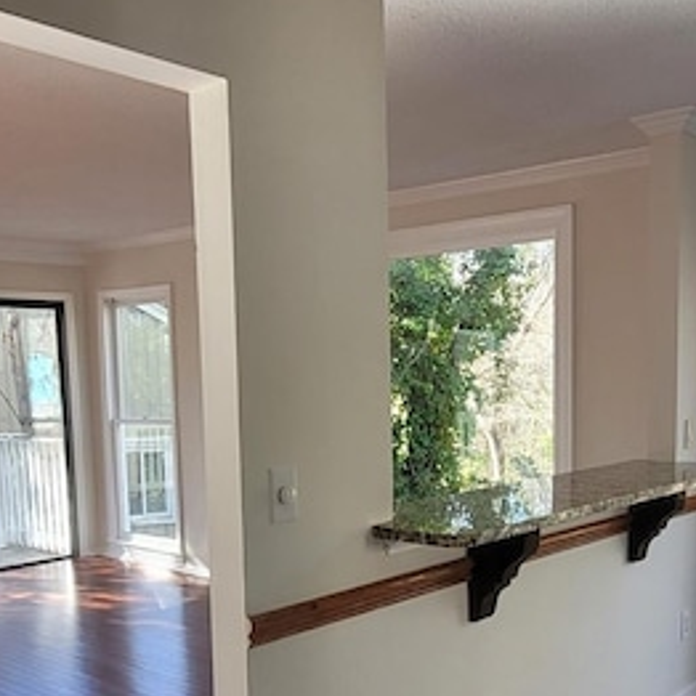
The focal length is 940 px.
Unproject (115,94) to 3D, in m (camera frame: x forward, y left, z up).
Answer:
(3.35, 0.79, 0.84)

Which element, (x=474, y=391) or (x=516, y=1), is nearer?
(x=516, y=1)

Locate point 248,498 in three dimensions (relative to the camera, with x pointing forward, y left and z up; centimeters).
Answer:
(205, 22, -34)

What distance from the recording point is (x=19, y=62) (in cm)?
301

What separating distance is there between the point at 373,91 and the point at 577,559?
5.51ft

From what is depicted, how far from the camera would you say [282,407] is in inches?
84.2

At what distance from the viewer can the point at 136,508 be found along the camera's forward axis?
7.34 m

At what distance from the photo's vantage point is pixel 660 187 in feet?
12.7

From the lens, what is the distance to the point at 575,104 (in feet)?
11.9

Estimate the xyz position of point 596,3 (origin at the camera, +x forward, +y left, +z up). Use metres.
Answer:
(2.67, -0.67, 0.90)

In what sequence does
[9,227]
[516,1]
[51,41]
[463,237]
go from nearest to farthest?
[51,41] → [516,1] → [463,237] → [9,227]

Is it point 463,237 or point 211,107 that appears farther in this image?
point 463,237

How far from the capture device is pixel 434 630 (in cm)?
251

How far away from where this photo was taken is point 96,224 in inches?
248

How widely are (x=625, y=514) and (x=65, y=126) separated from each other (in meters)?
2.58

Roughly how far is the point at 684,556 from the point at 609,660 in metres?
0.73

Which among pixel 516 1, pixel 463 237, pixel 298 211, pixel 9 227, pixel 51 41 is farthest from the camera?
pixel 9 227

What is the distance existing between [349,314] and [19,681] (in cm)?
308

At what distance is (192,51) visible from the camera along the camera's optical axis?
2.01m

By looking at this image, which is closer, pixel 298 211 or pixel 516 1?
pixel 298 211

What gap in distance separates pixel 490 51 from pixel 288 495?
5.32ft

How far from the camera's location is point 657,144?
3904 mm

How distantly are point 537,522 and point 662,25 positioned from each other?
1.47 m
